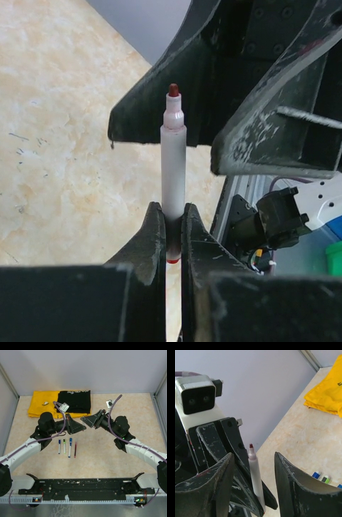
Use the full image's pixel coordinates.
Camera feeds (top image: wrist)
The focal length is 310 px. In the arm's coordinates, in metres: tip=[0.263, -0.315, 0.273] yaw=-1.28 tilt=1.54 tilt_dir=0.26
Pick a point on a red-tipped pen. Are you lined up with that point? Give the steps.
Red-tipped pen: pixel (173, 164)
Spot straight below the gripper: (175, 211)
Offset right in the image ≈ -0.025 m
Offset up in the image ≈ -0.005 m (measured parallel to the ground, though from here the point appears above the landing spot)
Image right, in the arm's axes = (cos(yaw), sin(yaw)) = (cos(-1.28), sin(-1.28)) = (0.287, -0.958)
Image up, in the arm's axes = (-sin(yaw), cos(yaw)) = (0.958, 0.287)
Move = offset right × image right + offset up × image up = -0.025 × (0.287, -0.958) + (-0.005) × (0.958, 0.287) = (-0.012, 0.023) m
Target = tip + move = (0.263, -0.315) + (-0.012, 0.023) = (0.251, -0.292) m
Length of the move = √((-0.012)² + 0.023²) = 0.026 m
Lined up (within 0.02 m)? 0.026 ≥ 0.02, so no
